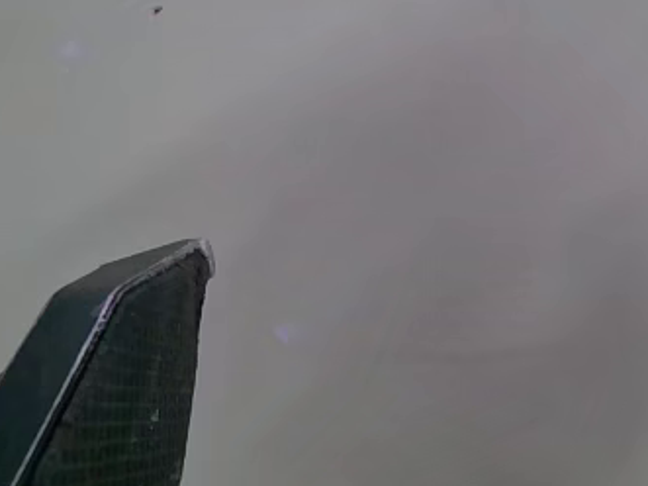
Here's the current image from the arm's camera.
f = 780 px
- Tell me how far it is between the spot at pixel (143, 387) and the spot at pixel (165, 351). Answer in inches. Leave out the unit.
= 0.3
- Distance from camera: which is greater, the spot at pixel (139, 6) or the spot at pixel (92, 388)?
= spot at pixel (139, 6)
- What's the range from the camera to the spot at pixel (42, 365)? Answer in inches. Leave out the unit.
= 2.7
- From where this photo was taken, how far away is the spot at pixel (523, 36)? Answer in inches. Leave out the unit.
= 7.5
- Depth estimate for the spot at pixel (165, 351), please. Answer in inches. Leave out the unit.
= 3.4
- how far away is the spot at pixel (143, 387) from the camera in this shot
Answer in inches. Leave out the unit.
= 3.1
